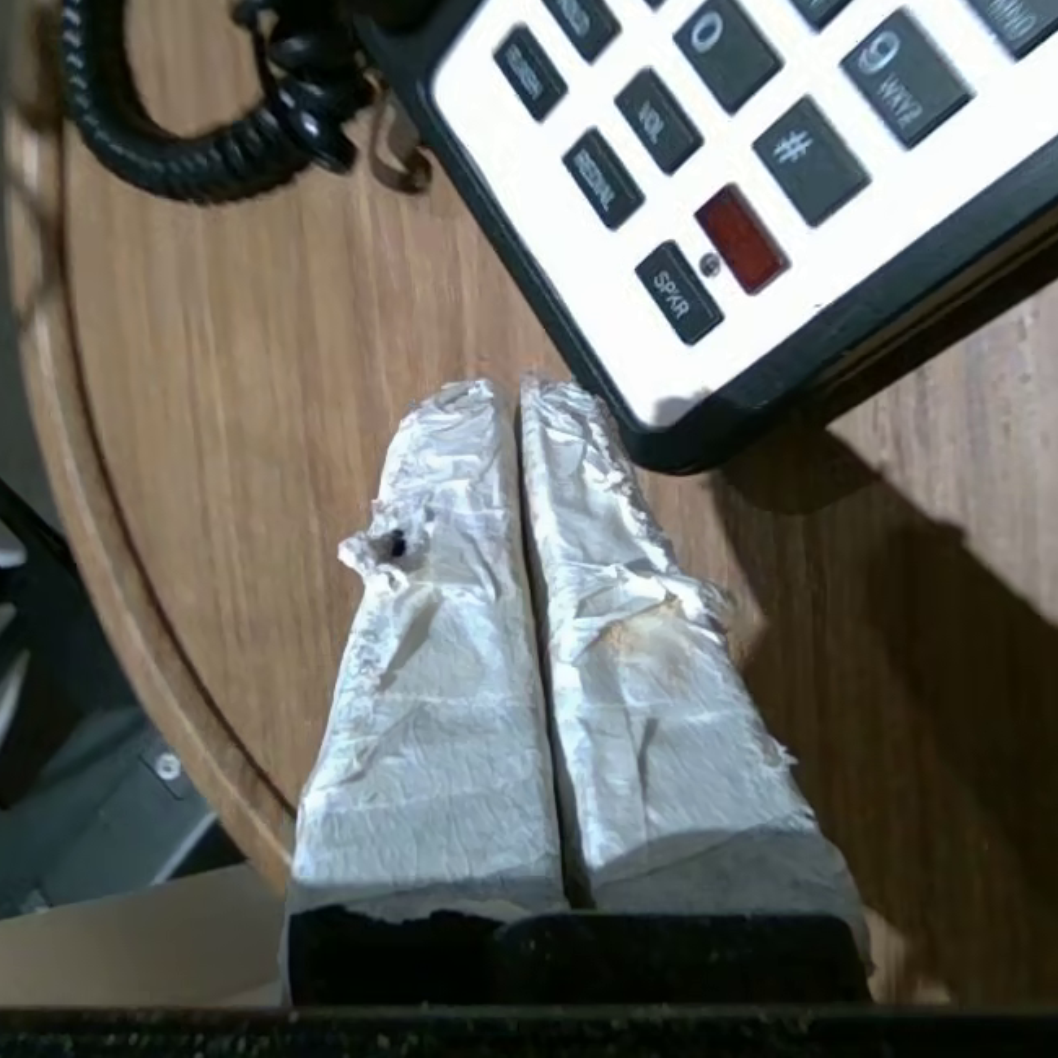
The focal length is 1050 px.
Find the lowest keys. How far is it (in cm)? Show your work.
Position in the image: (741, 235)
Opposite edges: (711, 197), (771, 282)
Size in pixels = √((771 - 711)² + (282 - 197)²) = 104 px
True size ≈ 1.5 cm
Distance = focal length × true size / size in pixels = 1050 × 1.5 / 104 = 15.1 cm
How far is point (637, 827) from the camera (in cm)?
7.2
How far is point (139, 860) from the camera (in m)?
0.443
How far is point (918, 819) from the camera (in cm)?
17.9
